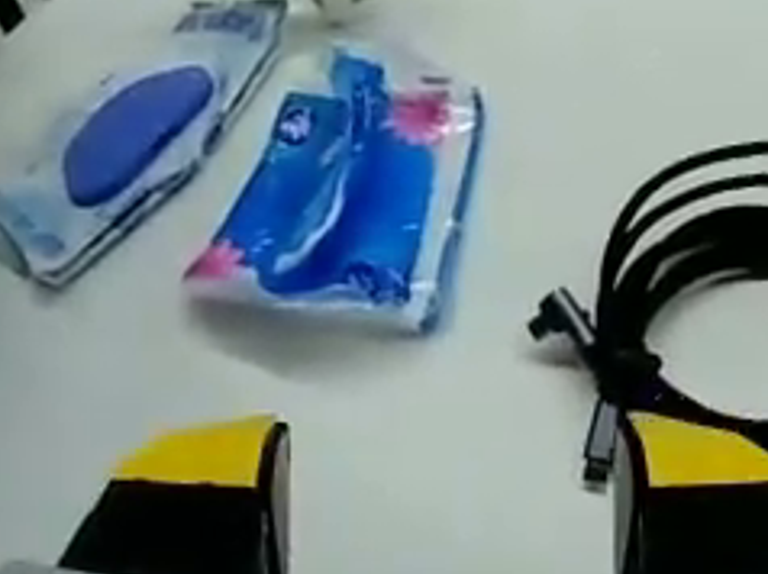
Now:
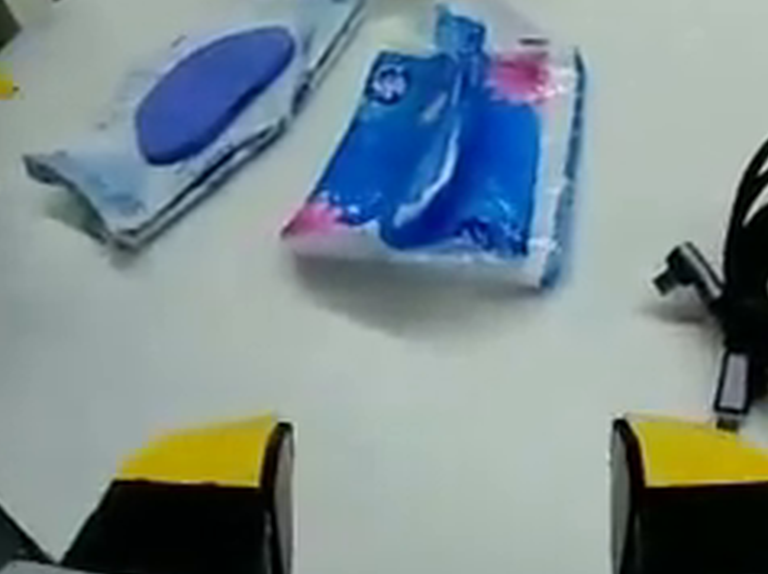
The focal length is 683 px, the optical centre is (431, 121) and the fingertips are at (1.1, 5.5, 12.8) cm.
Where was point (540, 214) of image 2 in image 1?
[425, 257]
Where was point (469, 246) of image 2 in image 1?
[350, 291]
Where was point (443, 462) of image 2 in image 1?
[324, 500]
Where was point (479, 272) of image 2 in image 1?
[358, 317]
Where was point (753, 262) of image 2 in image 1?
[627, 311]
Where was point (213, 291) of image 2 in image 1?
[122, 332]
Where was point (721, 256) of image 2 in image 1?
[594, 304]
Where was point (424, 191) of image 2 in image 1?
[307, 238]
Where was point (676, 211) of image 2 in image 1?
[555, 254]
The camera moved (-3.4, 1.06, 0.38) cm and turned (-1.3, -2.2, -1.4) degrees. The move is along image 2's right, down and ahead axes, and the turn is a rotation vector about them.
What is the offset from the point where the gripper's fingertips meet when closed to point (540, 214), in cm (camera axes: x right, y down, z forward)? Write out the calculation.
Match in image 1: (425, 257)
Lens distortion: small
Corrected for the turn = (425, 257) rotated by (1.3, 2.2, 1.4) degrees = (448, 241)
Parallax in x = 448 - 540 = -92 px
Pixels from centre = 448 - 431 = 17 px
Depth = (focal length * move right - pixels from centre * move ahead) / parallax = (683 * (-3.4) - 17 * 0.38) / (-92) = (-2322.2 - 6.46) / (-92) = -2328.66 / (-92) = 25.3 cm
Right of the camera = (x - centre x) * depth / focal length = (540 - 431) * 25.3 / 683 = 4.0 cm
Down from the camera = (y - centre y) * depth / focal length = (214 - 121) * 25.3 / 683 = 3.4 cm
Offset = (right, down, depth) - fingertips = (4.0, 3.4, 25.3) - (1.1, 5.5, 12.8) = (2.9, -2.1, 12.5) cm
Would the fingertips close on that exact spot? no
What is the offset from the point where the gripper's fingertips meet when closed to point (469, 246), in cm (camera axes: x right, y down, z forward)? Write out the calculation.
Match in image 1: (350, 291)
Lens distortion: small
Corrected for the turn = (350, 291) rotated by (1.3, 2.2, 1.4) degrees = (373, 272)
Parallax in x = 373 - 469 = -96 px
Pixels from centre = 373 - 431 = -58 px
Depth = (focal length * move right - pixels from centre * move ahead) / parallax = (683 * (-3.4) - (-58) * 0.38) / (-96) = (-2322.2 - (-22.04)) / (-96) = -2300.16 / (-96) = 24.0 cm
Right of the camera = (x - centre x) * depth / focal length = (469 - 431) * 24.0 / 683 = 1.3 cm
Down from the camera = (y - centre y) * depth / focal length = (246 - 121) * 24.0 / 683 = 4.4 cm
Offset = (right, down, depth) - fingertips = (1.3, 4.4, 24.0) - (1.1, 5.5, 12.8) = (0.2, -1.1, 11.2) cm
Would the fingertips close on that exact spot? no
